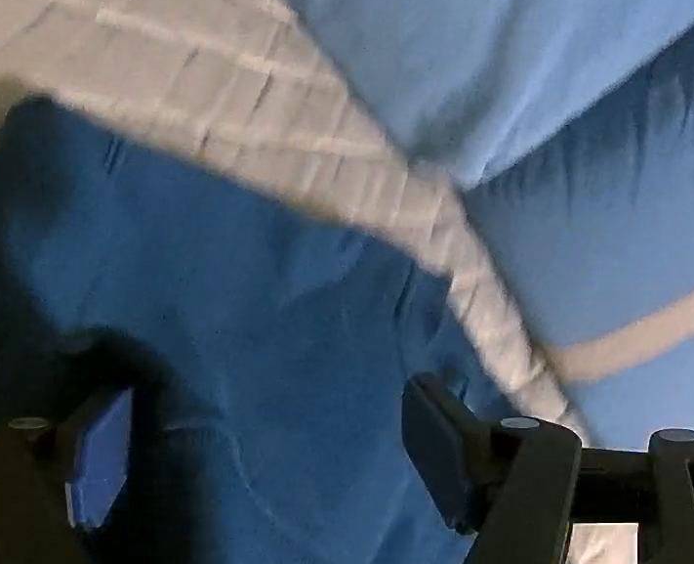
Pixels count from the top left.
**Check whether the distance from the camera to the point at (x=71, y=343) is below 200 millimetres. Answer yes or no.**
yes

**Determine whether the point at (x=410, y=92) or the point at (x=220, y=300) is closer to the camera. Answer in a sentence.**
In the depth comparison of the point at (x=410, y=92) and the point at (x=220, y=300), the closer one is the point at (x=220, y=300).

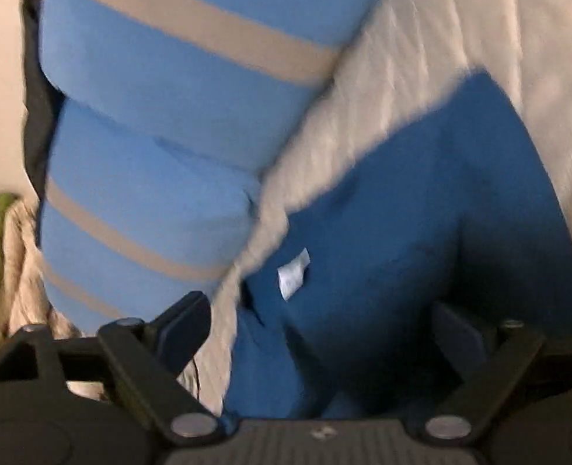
**Check whether the distance from the camera to the point at (x=243, y=214) is below 300 millimetres. Answer yes or no.**
no

**Determine whether the point at (x=553, y=226) or the point at (x=475, y=299) is closer to the camera. Answer in a sentence.**
In the depth comparison of the point at (x=553, y=226) and the point at (x=475, y=299), the closer one is the point at (x=553, y=226).

